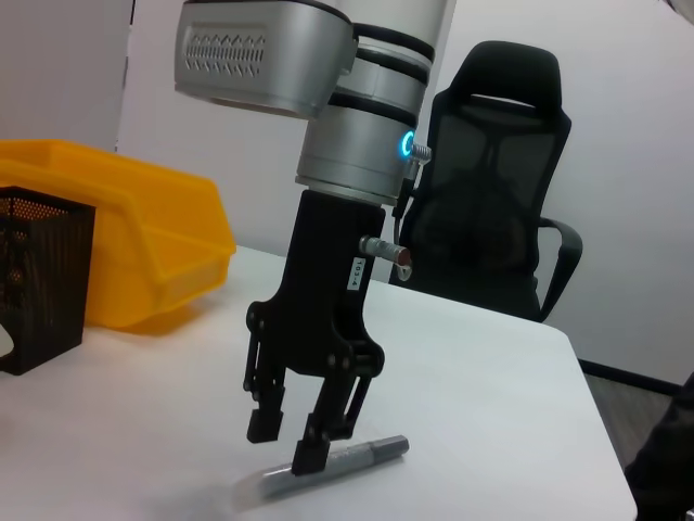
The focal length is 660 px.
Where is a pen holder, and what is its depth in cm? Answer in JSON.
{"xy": [47, 232], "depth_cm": 43.7}
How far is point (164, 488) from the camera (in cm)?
36.7
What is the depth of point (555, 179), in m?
2.606
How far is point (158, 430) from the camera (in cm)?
42.2
